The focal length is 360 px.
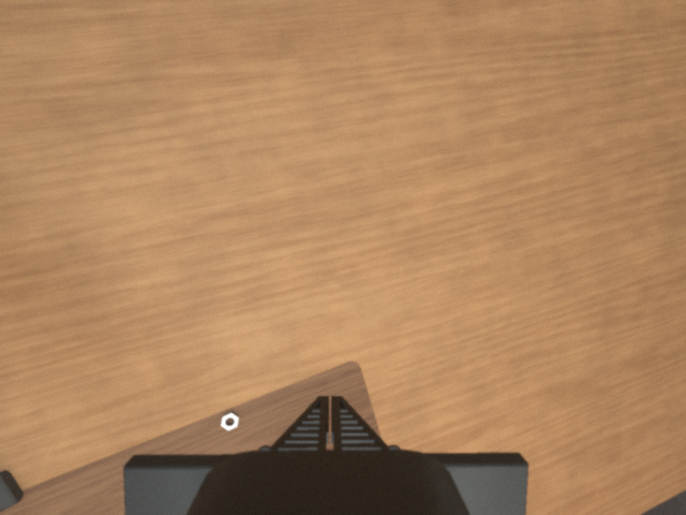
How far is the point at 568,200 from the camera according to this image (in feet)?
1.613

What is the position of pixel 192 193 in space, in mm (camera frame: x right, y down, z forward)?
(-156, -66, 373)

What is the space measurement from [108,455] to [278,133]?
1.239 feet

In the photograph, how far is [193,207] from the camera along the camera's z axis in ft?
1.227

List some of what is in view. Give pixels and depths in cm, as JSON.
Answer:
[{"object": "nut", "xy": [232, 424], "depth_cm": 39.3}]

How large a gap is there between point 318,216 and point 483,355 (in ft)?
0.931

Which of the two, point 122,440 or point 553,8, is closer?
point 122,440

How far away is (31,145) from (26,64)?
2.85 inches

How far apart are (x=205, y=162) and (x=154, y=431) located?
287 millimetres

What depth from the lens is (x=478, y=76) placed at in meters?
0.446

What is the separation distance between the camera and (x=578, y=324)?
0.509 meters

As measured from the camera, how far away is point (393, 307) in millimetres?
437

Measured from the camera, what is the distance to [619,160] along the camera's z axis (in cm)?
50.9

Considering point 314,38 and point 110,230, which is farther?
point 314,38

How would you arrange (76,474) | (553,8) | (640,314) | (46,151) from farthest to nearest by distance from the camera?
(640,314) → (553,8) → (76,474) → (46,151)

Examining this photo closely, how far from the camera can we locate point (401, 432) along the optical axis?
1.479 feet

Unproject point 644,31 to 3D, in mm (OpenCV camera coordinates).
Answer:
(424, -317, 506)

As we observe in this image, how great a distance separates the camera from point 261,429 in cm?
40.6
